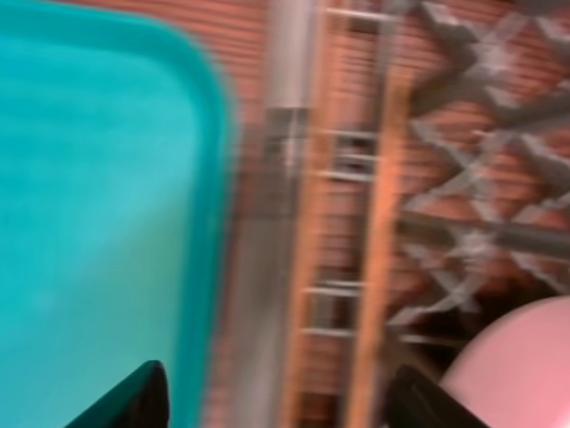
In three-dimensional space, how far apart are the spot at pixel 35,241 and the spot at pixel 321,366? Roughly 0.150 m.
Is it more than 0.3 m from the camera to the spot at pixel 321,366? No.
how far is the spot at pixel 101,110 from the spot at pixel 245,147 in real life Roughly 0.070 m.
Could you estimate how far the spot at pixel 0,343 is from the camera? Roughly 0.220 m.
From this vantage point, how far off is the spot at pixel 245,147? Roughly 0.222 m.
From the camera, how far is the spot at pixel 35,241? Roughly 0.219 m.
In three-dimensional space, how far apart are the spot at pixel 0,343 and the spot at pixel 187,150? Roughly 0.130 m.
